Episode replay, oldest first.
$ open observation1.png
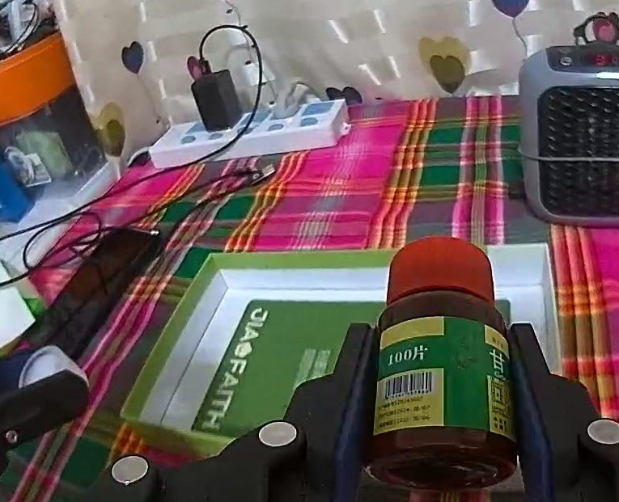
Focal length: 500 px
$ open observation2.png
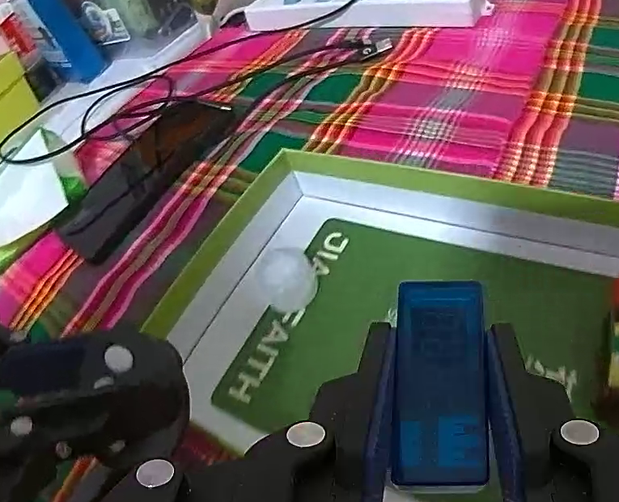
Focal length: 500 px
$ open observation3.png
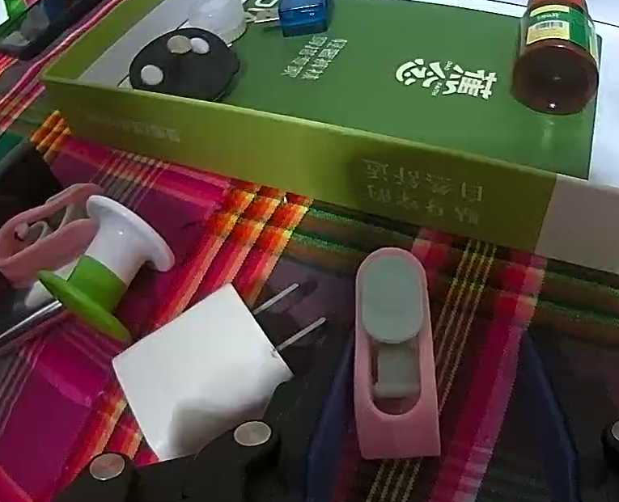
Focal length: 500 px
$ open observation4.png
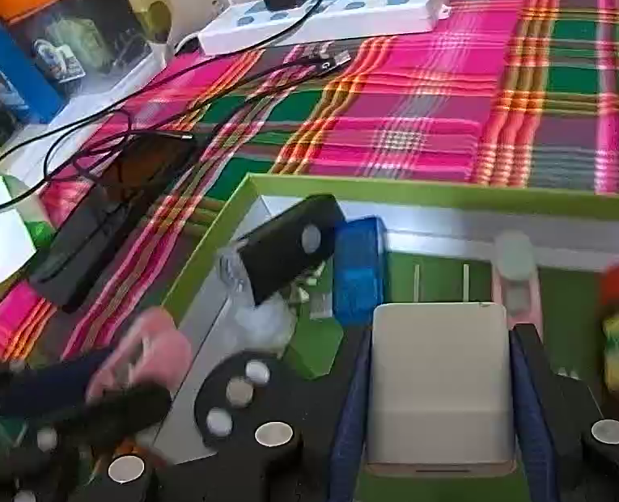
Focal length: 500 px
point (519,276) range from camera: 17.6 cm
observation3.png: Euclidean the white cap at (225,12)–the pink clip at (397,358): 18.2 cm
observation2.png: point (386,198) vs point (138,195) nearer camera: point (386,198)
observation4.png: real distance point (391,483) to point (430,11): 35.5 cm
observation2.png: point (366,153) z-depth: 30.0 cm
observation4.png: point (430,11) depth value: 36.9 cm
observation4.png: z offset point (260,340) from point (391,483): 5.3 cm
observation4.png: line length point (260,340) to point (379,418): 11.9 cm
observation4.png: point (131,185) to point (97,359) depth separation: 17.8 cm
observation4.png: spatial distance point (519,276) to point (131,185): 28.2 cm
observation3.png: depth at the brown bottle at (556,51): 13.9 cm
